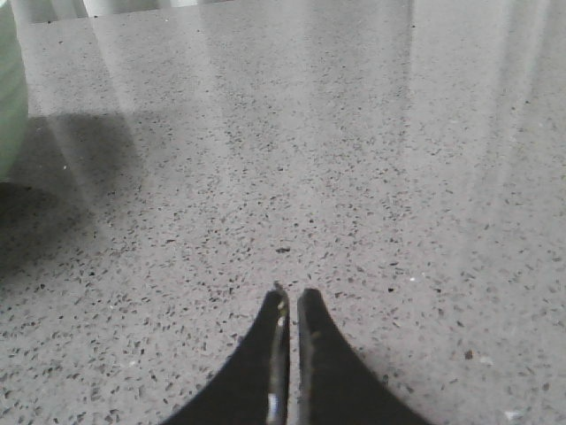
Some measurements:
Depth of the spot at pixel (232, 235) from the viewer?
approx. 204 millimeters
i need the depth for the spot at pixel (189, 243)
approx. 203 millimeters
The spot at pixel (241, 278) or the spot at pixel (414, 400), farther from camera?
the spot at pixel (241, 278)
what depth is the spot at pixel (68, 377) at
approx. 152 millimeters
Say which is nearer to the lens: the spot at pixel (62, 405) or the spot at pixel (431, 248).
the spot at pixel (62, 405)
